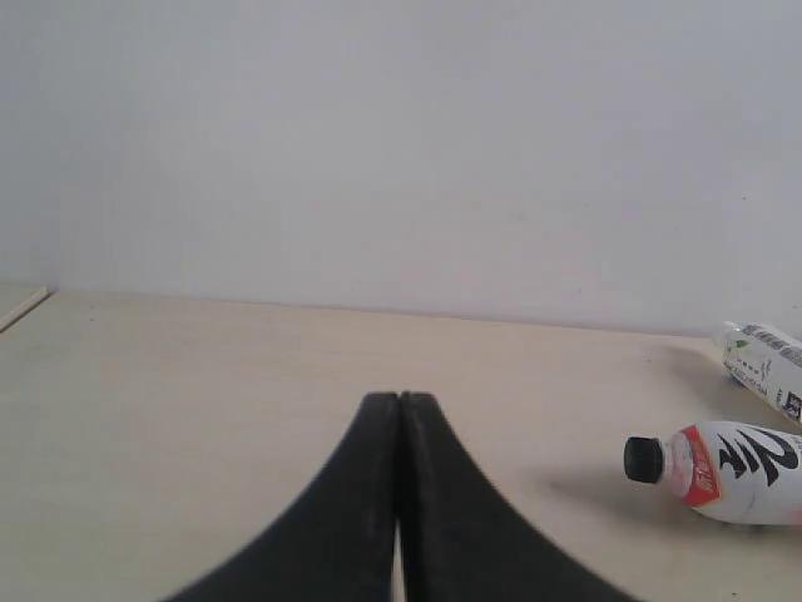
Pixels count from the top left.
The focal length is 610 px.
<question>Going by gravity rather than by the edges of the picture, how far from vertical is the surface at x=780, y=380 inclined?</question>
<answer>3 degrees</answer>
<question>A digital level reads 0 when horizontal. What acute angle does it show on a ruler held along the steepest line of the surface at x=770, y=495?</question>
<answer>88 degrees</answer>
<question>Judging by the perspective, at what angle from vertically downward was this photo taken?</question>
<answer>66 degrees</answer>
